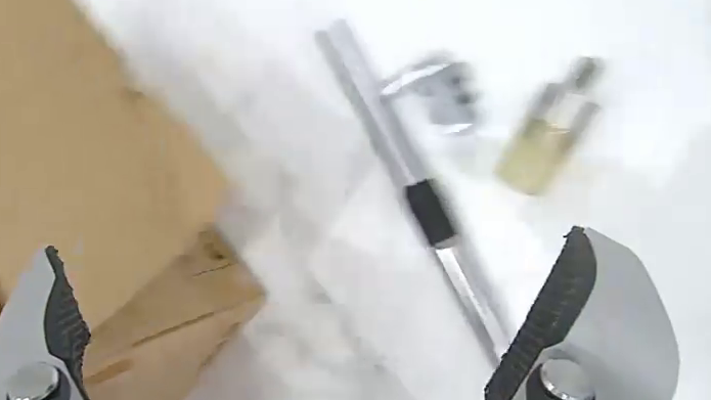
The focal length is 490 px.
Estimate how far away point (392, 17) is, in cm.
26.5
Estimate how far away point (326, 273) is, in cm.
32.0
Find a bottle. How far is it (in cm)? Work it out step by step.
Location: (562, 108)
Edges: (511, 187), (596, 58)
Apparent size = √((596 − 511)² + (187 − 58)²) = 154 px
Real size ≈ 6.9 cm
Depth = focal length × real size ÷ apparent size = 490 × 6.9 ÷ 154 = 22.0 cm
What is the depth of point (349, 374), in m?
0.322
